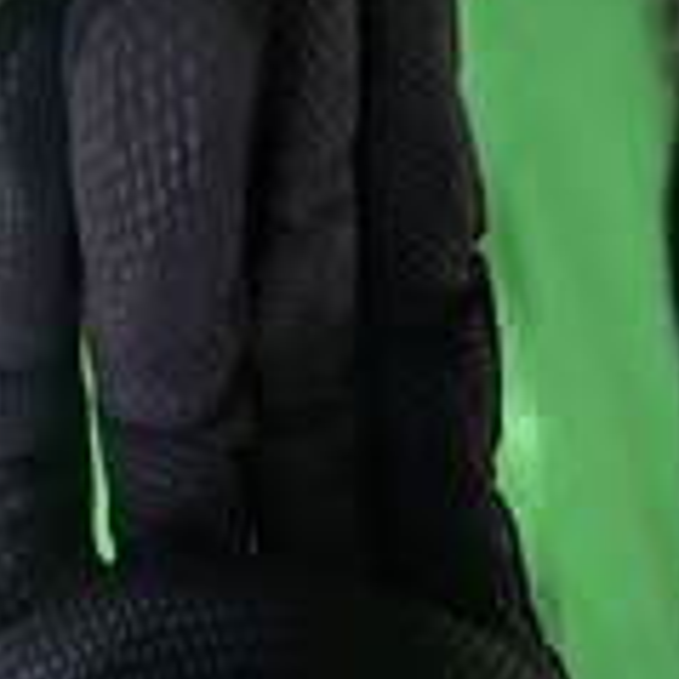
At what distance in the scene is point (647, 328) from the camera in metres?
1.402

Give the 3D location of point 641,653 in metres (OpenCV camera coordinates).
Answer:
(0.590, 0.344, 1.377)

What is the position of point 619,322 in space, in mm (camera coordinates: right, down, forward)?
(569, -24, 1394)

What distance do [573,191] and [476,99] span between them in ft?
0.750

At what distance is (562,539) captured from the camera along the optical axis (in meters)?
1.372

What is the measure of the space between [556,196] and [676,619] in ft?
1.711

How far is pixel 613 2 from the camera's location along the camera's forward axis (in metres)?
1.404

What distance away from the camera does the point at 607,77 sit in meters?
1.399

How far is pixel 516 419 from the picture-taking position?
4.467 ft

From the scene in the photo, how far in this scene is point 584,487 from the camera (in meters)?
1.378

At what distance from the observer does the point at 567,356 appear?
137.7cm

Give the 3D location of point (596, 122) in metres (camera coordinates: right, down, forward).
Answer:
(0.533, -0.258, 1.393)

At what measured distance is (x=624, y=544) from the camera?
1.382m

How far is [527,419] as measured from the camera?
4.477 feet

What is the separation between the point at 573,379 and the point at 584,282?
0.378 ft
